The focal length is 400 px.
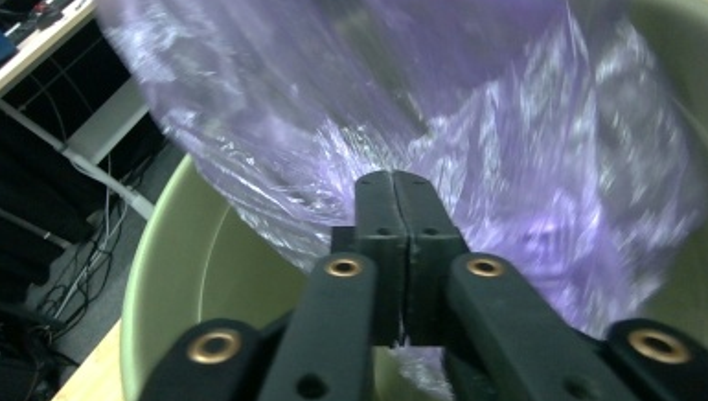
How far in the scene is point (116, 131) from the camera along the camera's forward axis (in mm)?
1733

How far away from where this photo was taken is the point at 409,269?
8.6 cm

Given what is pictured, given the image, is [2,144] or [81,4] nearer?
[81,4]

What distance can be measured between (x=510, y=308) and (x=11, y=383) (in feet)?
5.495

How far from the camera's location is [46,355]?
137.5cm

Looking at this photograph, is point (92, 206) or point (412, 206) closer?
point (412, 206)

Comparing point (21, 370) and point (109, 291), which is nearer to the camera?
point (21, 370)

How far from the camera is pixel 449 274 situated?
0.256 feet

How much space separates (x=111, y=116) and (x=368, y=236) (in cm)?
198.7

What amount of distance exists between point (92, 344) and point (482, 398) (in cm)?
173.7

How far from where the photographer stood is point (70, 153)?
62.77 inches

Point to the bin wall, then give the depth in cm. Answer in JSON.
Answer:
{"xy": [179, 274], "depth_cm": 17.1}

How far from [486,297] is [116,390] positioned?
450mm

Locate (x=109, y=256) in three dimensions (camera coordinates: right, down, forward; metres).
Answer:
(-1.041, 0.239, 1.701)

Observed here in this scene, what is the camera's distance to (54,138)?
5.087 ft

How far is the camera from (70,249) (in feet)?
6.082

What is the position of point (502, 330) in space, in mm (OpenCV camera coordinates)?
(23, 20, 60)

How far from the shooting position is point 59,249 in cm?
184.8
